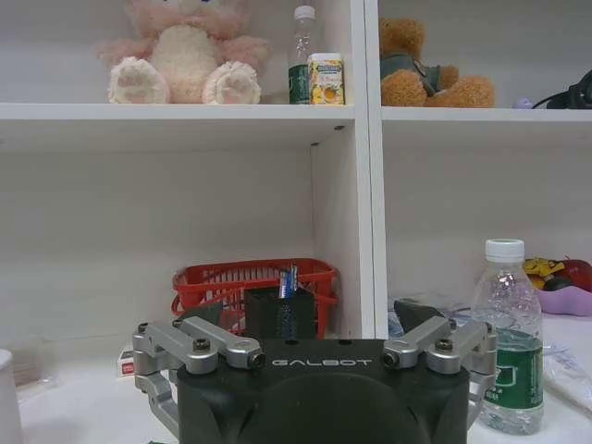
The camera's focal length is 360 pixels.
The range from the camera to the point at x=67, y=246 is 63.1 cm.
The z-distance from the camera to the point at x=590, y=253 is 84.8 cm.
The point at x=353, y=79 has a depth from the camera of 47.2 cm.
